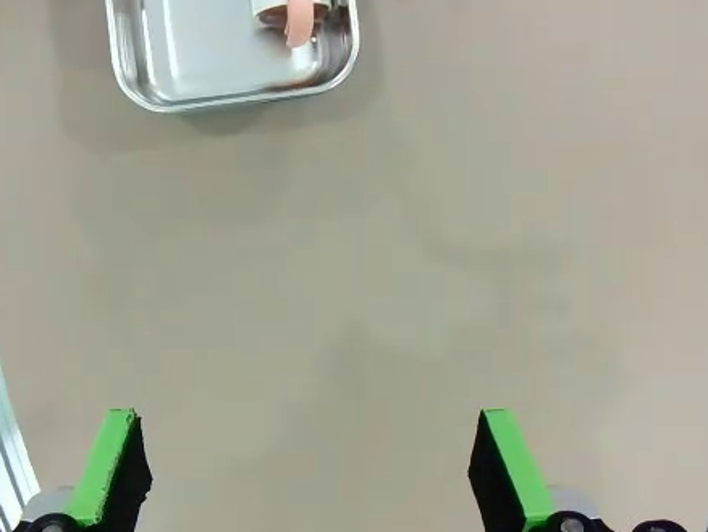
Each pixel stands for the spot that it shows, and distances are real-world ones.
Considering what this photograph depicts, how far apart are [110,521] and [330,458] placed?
0.997 ft

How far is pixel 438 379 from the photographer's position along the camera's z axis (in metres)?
0.40

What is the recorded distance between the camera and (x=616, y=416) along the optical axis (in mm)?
444

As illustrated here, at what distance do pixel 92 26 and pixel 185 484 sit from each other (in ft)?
1.00

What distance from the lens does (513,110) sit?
1.247ft

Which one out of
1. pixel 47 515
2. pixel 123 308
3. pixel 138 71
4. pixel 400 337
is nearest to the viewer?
pixel 47 515

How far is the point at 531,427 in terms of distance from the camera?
425mm

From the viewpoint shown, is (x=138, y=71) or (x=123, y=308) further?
(x=123, y=308)

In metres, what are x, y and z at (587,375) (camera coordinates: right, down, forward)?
(0.183, 0.084, 0.429)

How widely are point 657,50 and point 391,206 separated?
10.00 inches

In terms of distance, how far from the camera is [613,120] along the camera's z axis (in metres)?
0.40

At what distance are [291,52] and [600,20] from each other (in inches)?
9.13

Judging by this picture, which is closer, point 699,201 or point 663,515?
point 699,201

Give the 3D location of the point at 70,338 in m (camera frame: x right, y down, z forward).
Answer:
(-0.180, 0.046, 0.340)

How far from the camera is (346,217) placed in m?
0.37

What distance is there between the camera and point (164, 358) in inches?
13.98

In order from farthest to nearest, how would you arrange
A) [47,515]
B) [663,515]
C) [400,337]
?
1. [663,515]
2. [400,337]
3. [47,515]

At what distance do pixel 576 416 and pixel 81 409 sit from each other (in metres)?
0.37

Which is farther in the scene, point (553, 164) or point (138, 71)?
point (553, 164)

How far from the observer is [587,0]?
1.245 ft

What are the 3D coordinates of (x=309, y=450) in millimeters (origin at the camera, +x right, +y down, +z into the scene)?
(-30, 126, 387)

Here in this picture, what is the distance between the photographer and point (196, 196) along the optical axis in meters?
0.34

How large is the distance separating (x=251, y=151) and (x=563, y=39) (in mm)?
233
